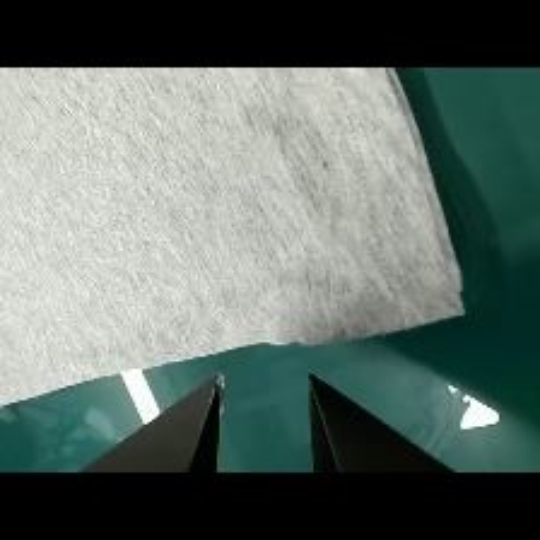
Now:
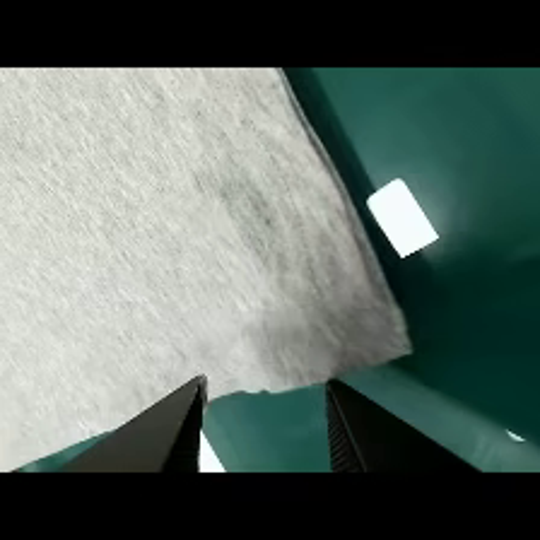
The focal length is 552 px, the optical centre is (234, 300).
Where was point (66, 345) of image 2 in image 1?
[66, 284]
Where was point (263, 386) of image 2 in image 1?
[296, 338]
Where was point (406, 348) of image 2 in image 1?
[460, 308]
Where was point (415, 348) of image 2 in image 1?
[466, 310]
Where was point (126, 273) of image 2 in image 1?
[148, 210]
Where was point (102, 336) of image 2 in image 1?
[111, 276]
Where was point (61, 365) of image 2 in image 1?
[58, 304]
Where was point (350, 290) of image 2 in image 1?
[411, 242]
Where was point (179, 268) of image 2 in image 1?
[211, 208]
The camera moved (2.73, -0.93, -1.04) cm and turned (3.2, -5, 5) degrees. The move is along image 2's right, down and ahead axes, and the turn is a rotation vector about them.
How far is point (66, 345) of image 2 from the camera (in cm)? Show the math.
Same point in image 1: (66, 284)
Lens distortion: small
Without the rotation = (66, 284) rotated by (-3.2, 5, -5) degrees = (118, 327)
Shift in x = 118 - 66 = 52 px
Pixels from centre = 118 - 234 = -116 px
Depth = (focal length · move right - pixels from centre · move ahead) / shift = (552 · 2.73 - (-116) · (-1.04)) / 52 = (1506.96 - 120.64) / 52 = 1386.32 / 52 = 26.7 cm
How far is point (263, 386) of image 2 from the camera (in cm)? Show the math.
Same point in image 1: (296, 338)
Lens distortion: small
Without the rotation = (296, 338) rotated by (-3.2, 5, -5) degrees = (350, 362)
Shift in x = 350 - 263 = 87 px
Pixels from centre = 350 - 234 = 116 px
Depth = (focal length · move right - pixels from centre · move ahead) / shift = (552 · 2.73 - 116 · (-1.04)) / 87 = (1506.96 - (-120.64)) / 87 = 1627.6 / 87 = 18.7 cm
